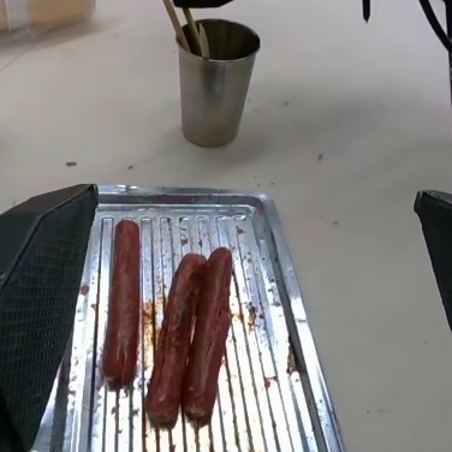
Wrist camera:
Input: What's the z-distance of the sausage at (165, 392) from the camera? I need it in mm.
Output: 221 millimetres
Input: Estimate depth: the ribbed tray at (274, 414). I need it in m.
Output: 0.225 metres
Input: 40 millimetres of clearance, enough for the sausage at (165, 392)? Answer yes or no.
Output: yes
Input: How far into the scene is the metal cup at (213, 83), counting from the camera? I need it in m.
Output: 0.333 metres
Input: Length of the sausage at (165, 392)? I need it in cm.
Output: 9.1 centimetres
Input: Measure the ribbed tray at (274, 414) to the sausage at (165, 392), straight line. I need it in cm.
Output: 5.4 centimetres
